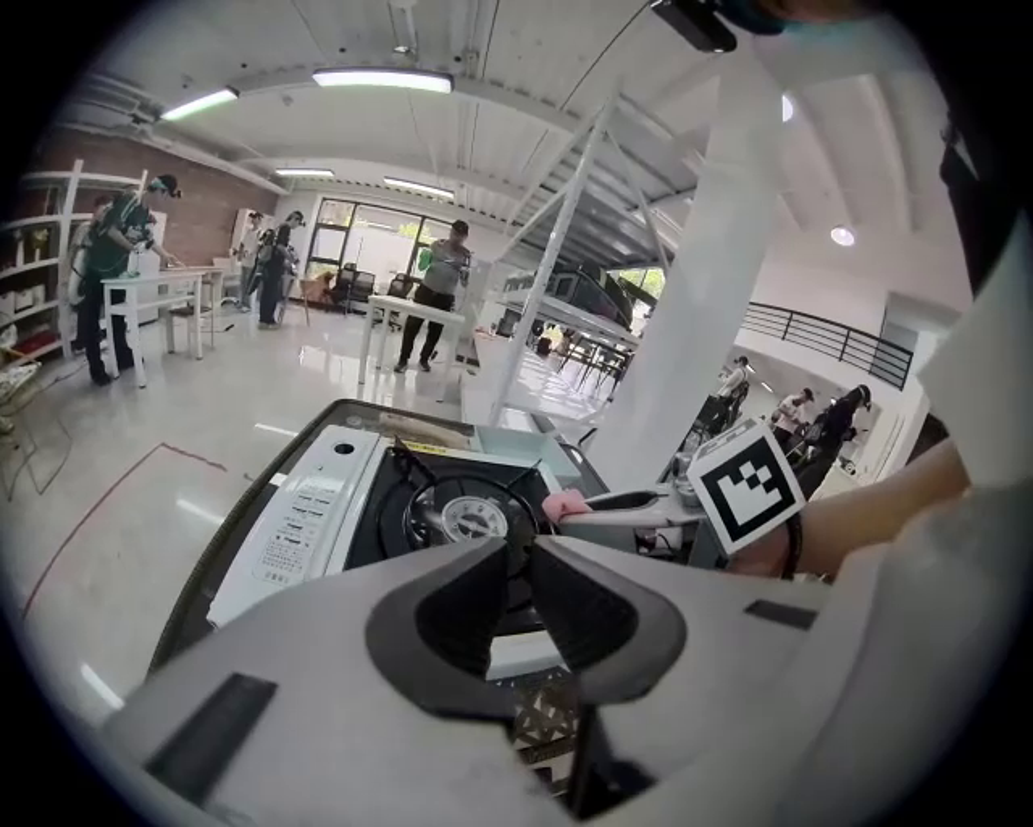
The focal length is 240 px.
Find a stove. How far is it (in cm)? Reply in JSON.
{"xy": [323, 517], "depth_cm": 16.6}
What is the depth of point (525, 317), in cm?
77.0
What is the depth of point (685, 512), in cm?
14.7
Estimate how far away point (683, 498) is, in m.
0.16
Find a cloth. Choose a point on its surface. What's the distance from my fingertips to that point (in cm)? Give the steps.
Where the fingertips would meet: pixel (533, 525), depth ≈ 11.0 cm
Cloth: pixel (565, 506), depth ≈ 22.4 cm
Forward = object depth - fingertip depth = 22.4 - 11.0 = 11.4 cm
Right of the fingertips ≈ 3.9 cm
Down from the fingertips ≈ 3.6 cm
Total distance = sqrt(forward^2 + right^2 + down^2) = sqrt(11.4^2 + 3.9^2 + 3.6^2) = 12.6 cm
